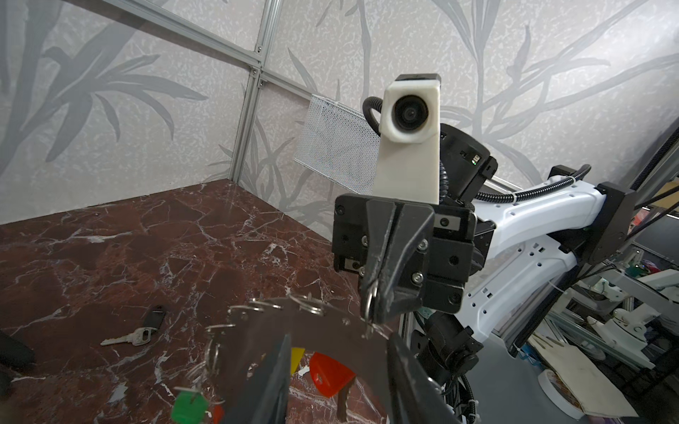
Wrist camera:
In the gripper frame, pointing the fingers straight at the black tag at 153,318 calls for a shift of 28.7 centimeters to the left and 22.1 centimeters down.
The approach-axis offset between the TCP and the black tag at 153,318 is 20.5 centimeters.
